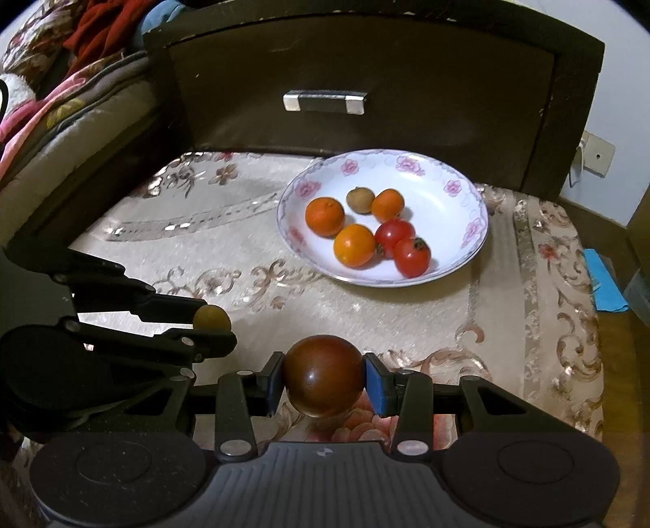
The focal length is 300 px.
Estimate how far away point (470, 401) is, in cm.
7.2
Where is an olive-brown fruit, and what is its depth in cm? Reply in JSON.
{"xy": [211, 318], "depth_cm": 17.8}
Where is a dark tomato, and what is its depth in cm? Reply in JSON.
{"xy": [323, 381], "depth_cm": 11.7}
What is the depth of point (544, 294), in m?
0.208
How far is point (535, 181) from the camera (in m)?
0.257
